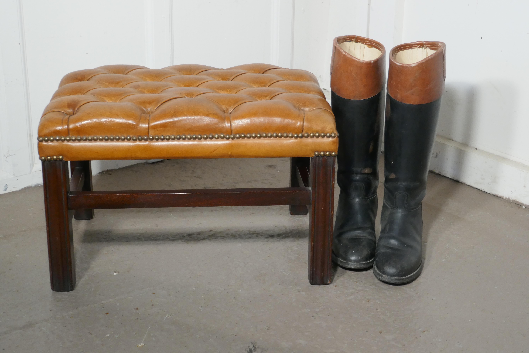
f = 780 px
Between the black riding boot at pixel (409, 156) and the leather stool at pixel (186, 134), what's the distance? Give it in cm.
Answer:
43.6 centimeters
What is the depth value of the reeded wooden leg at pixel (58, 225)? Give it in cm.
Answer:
141.1 centimeters
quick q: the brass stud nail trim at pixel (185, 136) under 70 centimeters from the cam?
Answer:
no
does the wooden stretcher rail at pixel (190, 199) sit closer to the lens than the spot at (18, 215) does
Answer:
yes
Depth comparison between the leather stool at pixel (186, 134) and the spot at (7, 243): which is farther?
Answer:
the spot at (7, 243)
